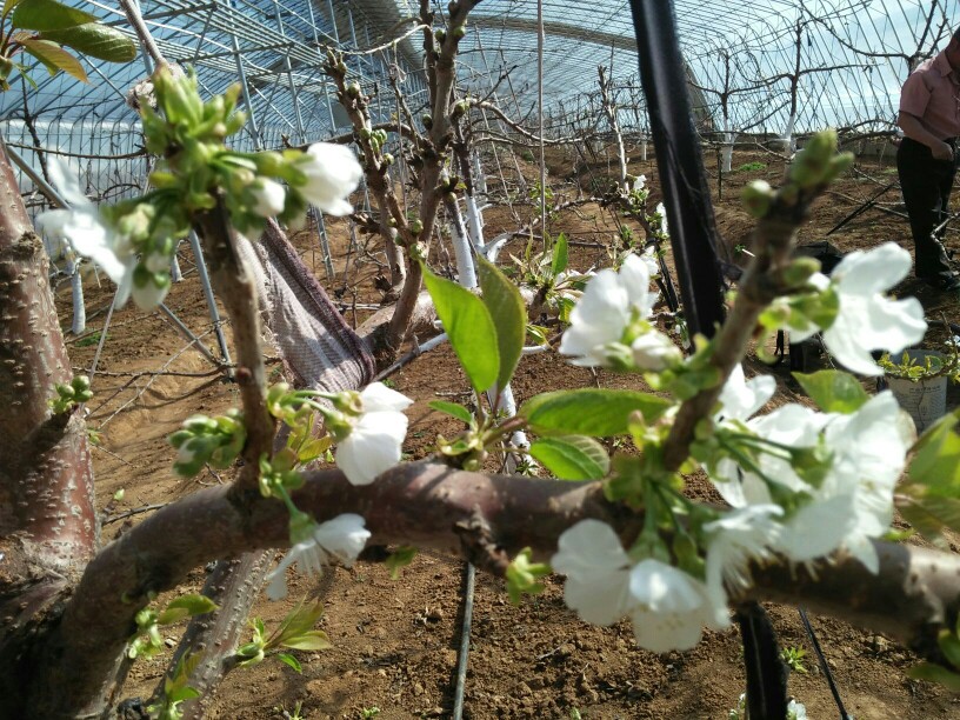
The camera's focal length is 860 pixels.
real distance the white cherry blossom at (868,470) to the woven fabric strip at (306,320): 396 millimeters.
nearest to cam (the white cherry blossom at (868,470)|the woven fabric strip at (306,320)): The white cherry blossom.
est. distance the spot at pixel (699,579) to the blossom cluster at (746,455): 35 millimeters.
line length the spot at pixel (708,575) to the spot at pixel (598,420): 63 millimeters.
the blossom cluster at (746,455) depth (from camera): 229 millimeters.
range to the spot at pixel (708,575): 223 millimeters.
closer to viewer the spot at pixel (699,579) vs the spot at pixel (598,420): The spot at pixel (699,579).
